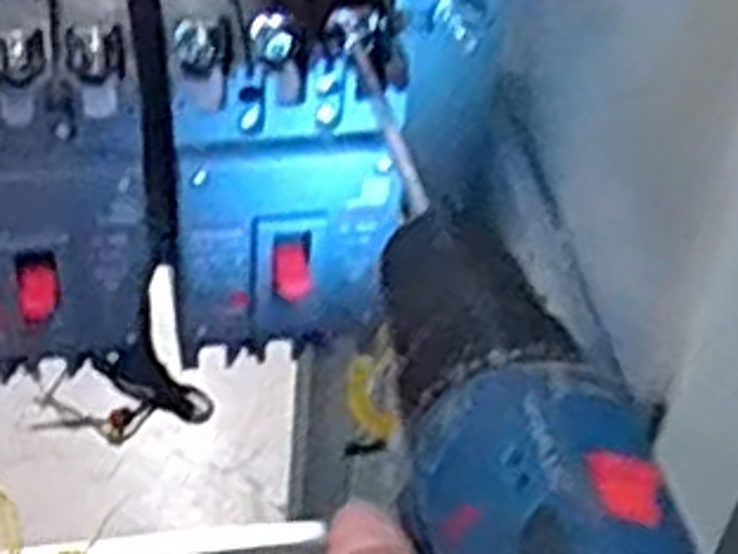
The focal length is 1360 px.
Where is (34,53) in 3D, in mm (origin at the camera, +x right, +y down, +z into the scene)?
(-108, -72, 435)

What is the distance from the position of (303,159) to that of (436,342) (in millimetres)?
123

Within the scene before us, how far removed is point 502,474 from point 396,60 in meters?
0.182

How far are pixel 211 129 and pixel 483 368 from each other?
0.155 meters

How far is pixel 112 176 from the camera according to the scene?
16.79 inches

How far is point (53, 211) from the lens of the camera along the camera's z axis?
1.406ft

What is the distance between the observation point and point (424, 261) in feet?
1.185

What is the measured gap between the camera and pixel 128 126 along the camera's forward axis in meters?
0.428

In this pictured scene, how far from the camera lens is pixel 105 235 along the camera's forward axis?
43.8 centimetres

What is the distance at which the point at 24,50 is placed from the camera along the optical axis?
434 millimetres

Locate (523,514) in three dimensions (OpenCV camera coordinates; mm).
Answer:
(32, 50, 289)

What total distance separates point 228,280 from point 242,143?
0.053 m

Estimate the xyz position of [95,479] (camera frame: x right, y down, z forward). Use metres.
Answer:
(-0.298, 0.221, 1.456)

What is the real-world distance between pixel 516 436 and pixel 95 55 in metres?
0.209

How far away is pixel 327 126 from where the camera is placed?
0.440m

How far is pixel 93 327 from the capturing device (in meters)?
0.464

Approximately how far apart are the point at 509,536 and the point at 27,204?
21.0 cm

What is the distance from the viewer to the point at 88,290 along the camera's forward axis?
17.73 inches
